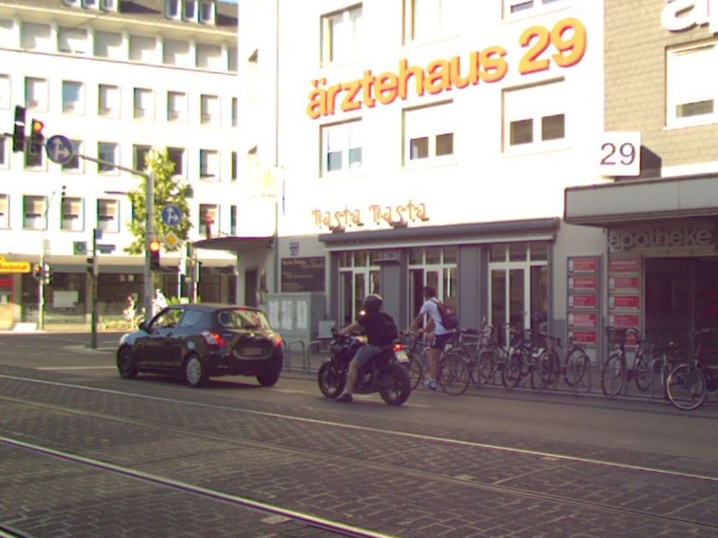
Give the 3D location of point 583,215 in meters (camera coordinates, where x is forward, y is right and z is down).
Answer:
(16.75, 4.38, -1.01)

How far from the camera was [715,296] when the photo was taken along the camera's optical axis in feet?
60.7

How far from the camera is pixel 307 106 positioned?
25785 mm

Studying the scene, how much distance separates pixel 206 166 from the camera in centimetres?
5169

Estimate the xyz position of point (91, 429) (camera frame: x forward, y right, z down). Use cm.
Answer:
(1020, -297, 175)

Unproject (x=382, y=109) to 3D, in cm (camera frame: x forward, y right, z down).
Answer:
(2341, 68, -410)

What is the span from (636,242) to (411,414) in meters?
7.50

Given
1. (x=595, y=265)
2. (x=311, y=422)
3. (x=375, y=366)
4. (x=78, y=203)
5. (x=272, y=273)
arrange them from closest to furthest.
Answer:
(x=311, y=422)
(x=375, y=366)
(x=595, y=265)
(x=272, y=273)
(x=78, y=203)

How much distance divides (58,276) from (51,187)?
16.5 ft

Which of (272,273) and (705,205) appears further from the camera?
(272,273)

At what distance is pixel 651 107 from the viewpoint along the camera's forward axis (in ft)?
57.1

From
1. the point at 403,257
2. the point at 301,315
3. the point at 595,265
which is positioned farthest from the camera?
the point at 301,315

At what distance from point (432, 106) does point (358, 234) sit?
4.04 m

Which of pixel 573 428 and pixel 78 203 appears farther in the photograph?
pixel 78 203

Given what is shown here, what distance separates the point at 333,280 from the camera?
81.1 feet

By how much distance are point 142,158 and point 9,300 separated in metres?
10.8

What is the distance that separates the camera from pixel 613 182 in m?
17.5

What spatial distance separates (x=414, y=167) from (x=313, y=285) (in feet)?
15.5

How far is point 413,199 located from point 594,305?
237 inches

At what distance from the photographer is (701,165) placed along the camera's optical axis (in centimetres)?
1655

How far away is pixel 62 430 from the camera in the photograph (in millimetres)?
10179

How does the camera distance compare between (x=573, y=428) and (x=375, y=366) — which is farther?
(x=375, y=366)

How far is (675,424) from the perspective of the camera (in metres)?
11.4
